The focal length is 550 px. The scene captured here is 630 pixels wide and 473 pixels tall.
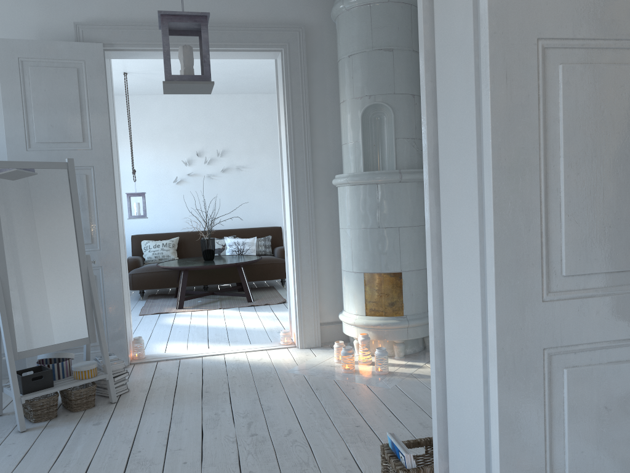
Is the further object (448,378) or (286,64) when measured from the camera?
(286,64)

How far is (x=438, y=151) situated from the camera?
61.6 inches

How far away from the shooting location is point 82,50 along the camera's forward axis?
3818 millimetres

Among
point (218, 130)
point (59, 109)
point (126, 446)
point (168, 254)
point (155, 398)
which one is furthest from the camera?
point (218, 130)

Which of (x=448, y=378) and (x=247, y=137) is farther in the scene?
(x=247, y=137)

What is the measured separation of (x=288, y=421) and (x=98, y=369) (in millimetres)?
1345

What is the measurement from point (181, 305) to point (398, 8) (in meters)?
4.07

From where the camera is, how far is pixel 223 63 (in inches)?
249

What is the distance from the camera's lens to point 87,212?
3.89 metres

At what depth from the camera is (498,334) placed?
127cm

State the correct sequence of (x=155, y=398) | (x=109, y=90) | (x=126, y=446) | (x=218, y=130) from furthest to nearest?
(x=218, y=130) > (x=109, y=90) > (x=155, y=398) > (x=126, y=446)

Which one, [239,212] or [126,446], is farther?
[239,212]

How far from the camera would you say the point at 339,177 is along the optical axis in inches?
157

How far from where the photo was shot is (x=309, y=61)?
425 centimetres

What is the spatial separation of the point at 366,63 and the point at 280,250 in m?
4.04

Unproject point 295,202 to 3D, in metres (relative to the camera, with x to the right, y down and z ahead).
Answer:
(-0.15, -0.34, 4.25)

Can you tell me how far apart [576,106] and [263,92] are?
7193 millimetres

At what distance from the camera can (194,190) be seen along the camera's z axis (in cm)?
801

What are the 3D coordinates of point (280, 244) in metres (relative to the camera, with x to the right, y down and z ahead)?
(-0.51, -0.03, 8.04)

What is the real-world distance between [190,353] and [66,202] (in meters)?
1.59

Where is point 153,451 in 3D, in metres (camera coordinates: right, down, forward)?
(-0.77, 0.98, 2.61)

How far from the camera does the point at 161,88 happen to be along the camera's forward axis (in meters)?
7.43

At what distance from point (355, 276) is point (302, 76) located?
5.21 feet
